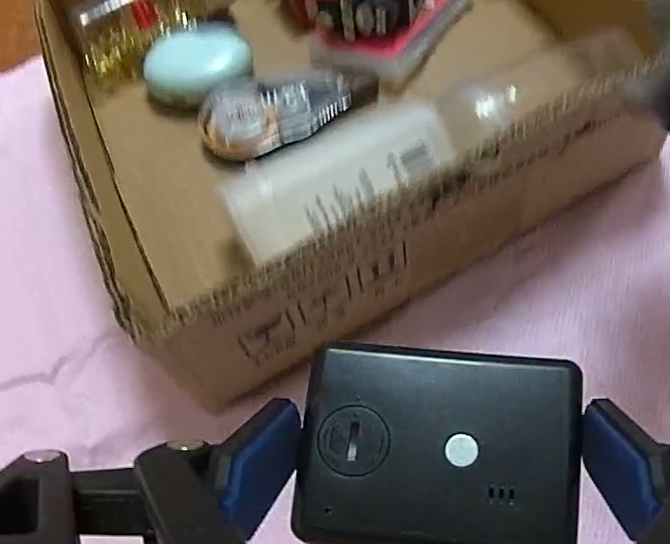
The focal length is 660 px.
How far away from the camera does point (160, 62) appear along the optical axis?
317 millimetres

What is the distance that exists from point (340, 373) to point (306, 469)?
0.023 meters

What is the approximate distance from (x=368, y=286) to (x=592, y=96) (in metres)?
0.107

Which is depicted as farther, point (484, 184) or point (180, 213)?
point (180, 213)

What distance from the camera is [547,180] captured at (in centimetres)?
24.9

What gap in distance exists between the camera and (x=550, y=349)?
0.257 m

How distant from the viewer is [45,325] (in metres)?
0.289

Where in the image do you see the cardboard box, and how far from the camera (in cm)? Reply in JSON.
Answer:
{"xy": [363, 272], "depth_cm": 23.0}

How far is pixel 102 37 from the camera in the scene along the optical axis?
32.6 centimetres

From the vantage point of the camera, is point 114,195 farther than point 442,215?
Yes

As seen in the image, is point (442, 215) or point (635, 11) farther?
point (635, 11)

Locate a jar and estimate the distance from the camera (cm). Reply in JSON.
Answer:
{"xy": [155, 3], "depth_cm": 32.6}

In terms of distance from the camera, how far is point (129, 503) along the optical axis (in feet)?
0.305

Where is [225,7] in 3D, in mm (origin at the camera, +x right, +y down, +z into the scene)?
(-66, -149, 352)

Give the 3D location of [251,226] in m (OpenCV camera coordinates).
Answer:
(-0.027, -0.015, 0.213)

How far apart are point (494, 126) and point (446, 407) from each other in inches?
5.19

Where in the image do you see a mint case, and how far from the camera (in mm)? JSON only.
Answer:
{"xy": [199, 65], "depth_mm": 312}

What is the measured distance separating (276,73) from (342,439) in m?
0.241

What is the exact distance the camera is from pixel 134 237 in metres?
0.289

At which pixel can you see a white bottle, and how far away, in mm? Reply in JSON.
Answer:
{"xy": [345, 184], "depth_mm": 220}

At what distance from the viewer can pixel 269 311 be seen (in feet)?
0.715
